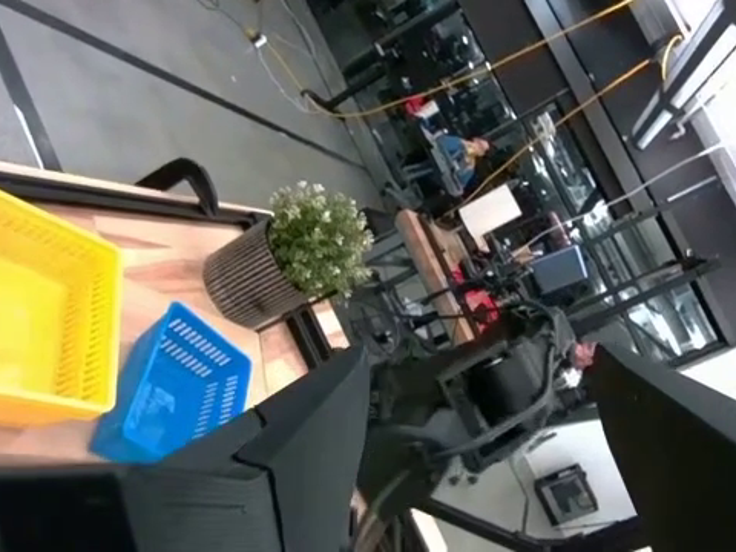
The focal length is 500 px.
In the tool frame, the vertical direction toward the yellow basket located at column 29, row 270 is down.
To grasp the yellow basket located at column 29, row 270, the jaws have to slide left.
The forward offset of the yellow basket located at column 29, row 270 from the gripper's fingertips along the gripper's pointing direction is 281mm.
